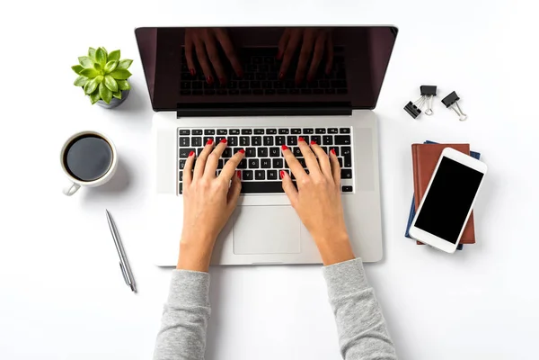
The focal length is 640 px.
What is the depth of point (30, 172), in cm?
102.0
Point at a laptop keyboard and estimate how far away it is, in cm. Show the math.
Pixel: (266, 152)
Edge pixels: (178, 150), (350, 154)
Apparent span = √((350 - 178)² + (154 - 150)²) = 172 px
Actual span ≈ 27.3 cm
Depth = focal length × actual span / apparent span = 640 × 27.3 / 172 = 101.6 cm
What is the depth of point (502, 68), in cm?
106.6
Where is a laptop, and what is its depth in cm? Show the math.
Pixel: (264, 129)
Edge pixels: (151, 102), (377, 156)
Apparent span = √((377 - 151)² + (156 - 102)²) = 232 px
Actual span ≈ 36.2 cm
Depth = focal length × actual span / apparent span = 640 × 36.2 / 232 = 99.9 cm
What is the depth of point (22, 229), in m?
1.008
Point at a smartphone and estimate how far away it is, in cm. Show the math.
Pixel: (448, 201)
Edge pixels: (430, 245), (466, 155)
Apparent span = √((466 - 430)² + (245 - 155)²) = 97 px
Actual span ≈ 15.1 cm
Depth = focal length × actual span / apparent span = 640 × 15.1 / 97 = 99.6 cm
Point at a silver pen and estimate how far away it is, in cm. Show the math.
Pixel: (121, 254)
Edge pixels: (106, 209), (133, 291)
Apparent span = √((133 - 106)² + (291 - 209)²) = 86 px
Actual span ≈ 13.3 cm
Depth = focal length × actual span / apparent span = 640 × 13.3 / 86 = 99.0 cm
